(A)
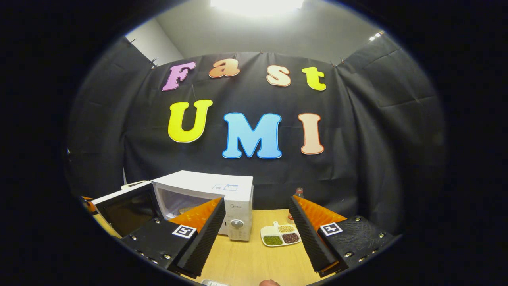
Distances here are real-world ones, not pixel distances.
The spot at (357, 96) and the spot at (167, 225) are 113.1 centimetres apart.
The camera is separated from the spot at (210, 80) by 76.4 centimetres.
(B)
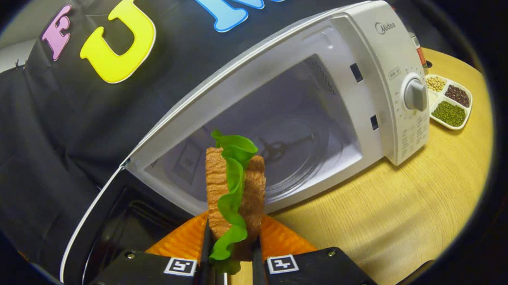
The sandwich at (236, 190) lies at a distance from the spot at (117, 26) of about 65.3 centimetres.
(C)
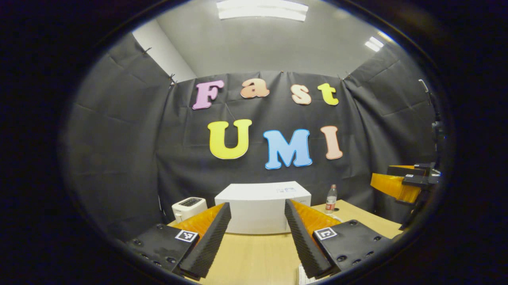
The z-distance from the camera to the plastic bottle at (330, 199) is 61.7 centimetres.
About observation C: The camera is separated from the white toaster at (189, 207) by 54.1 centimetres.
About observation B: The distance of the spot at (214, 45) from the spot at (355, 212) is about 51.3 centimetres.
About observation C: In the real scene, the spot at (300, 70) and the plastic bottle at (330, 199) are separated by 276.8 centimetres, point to point.
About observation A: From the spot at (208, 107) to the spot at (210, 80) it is 25.3 centimetres.
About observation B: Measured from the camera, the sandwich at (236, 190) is 10.2 centimetres away.
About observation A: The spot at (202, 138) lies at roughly 72.1 centimetres from the camera.
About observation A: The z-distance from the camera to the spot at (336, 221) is 7.2 centimetres.
